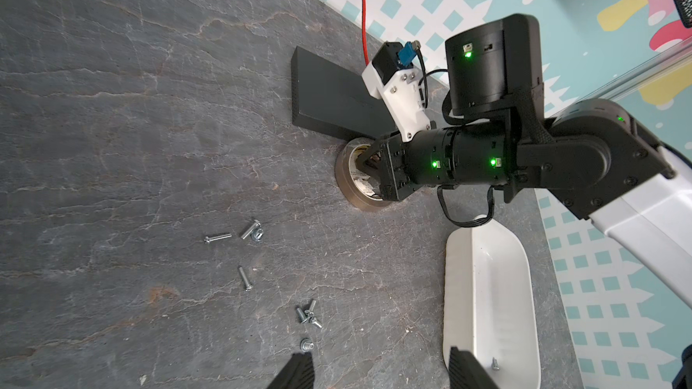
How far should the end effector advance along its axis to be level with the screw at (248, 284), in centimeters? 13.8 cm from the fingertips.
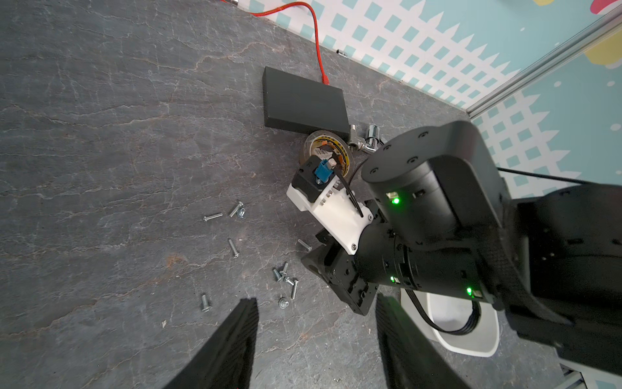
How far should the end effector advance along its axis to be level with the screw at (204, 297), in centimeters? 10.2 cm from the fingertips.
